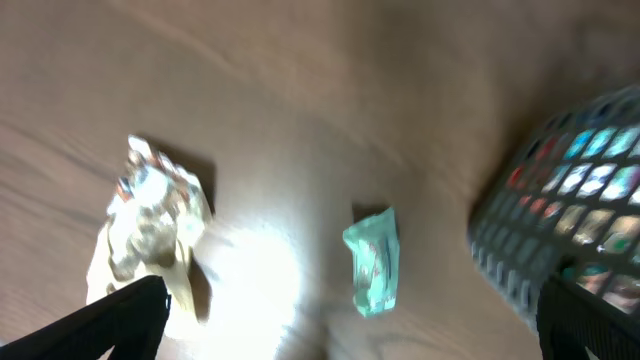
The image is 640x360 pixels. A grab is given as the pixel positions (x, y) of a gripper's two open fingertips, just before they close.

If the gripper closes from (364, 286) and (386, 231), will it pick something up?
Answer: No

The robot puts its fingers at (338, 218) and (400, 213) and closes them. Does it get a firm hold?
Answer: No

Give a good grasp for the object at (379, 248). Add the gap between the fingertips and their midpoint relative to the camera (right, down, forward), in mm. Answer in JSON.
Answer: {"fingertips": [[345, 263], [405, 254]], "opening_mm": 74, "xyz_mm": [65, 96, 395]}

